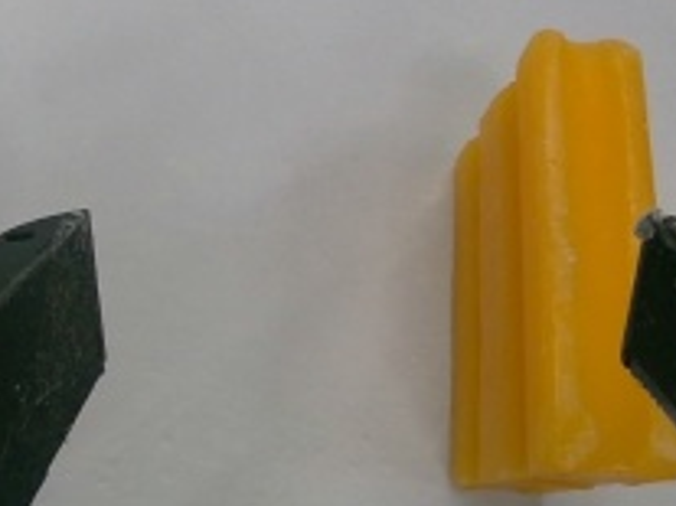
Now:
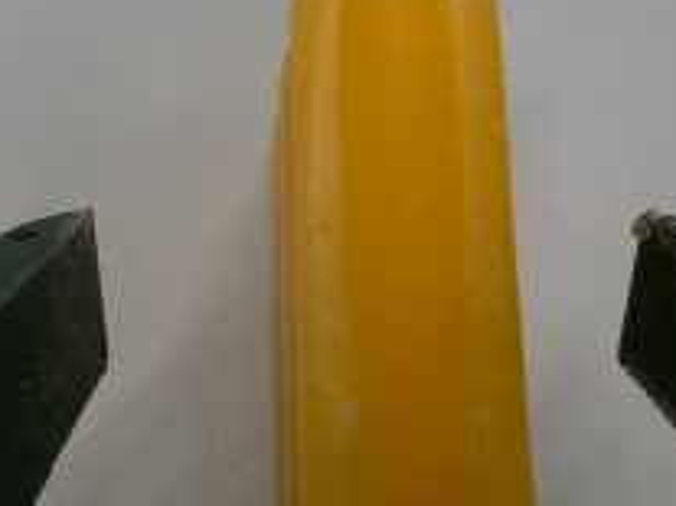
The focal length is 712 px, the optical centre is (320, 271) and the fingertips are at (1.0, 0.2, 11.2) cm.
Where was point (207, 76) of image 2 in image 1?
[412, 126]
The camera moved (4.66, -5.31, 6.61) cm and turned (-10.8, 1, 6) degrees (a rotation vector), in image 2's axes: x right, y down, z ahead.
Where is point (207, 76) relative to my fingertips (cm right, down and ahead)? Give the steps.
Match in image 1: (412, 126)
Lens distortion: small
With the camera's turn undone = (412, 126) rotated by (10.8, -1, -6) degrees = (381, -29)
Parallax in x = 381 − 207 = 174 px
Pixels from centre = 381 − 320 = 61 px
Depth = (focal length × move right − pixels from centre × move ahead) ÷ parallax = (712 × 4.66 − 61 × 6.61) ÷ 174 = (3317.92 − 403.21) ÷ 174 = 2914.71 ÷ 174 = 16.8 cm
Right of the camera = (x − centre x) × depth ÷ focal length = (207 − 320) × 16.8 ÷ 712 = -2.7 cm
Down from the camera = (y − centre y) × depth ÷ focal length = (76 − 271) × 16.8 ÷ 712 = -4.6 cm
From the fingertips = (right, down, depth) − fingertips = (-2.7, -4.6, 16.8) − (1.0, 0.2, 11.2) = (-3.7, -4.8, 5.6) cm
Between the fingers? no
